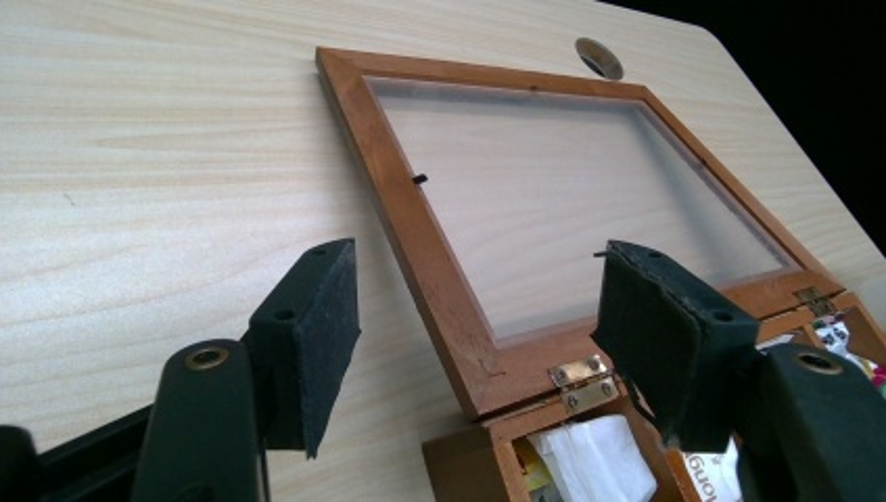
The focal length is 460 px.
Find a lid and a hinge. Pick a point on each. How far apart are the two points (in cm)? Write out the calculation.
Lid: at (527, 164), depth: about 27.5 cm
Hinge: at (581, 377), depth: about 15.3 cm
Difference across the image: about 9.6 cm
Depth difference = 27.5 - 15.3 = 12.2 cm
Straight-line distance = sqrt(difference across the image^2 + depth difference^2) = sqrt(9.6^2 + 12.2^2) = 15.5 cm
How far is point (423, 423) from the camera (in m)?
0.175
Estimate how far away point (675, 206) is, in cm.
32.1
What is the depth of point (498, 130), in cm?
27.8
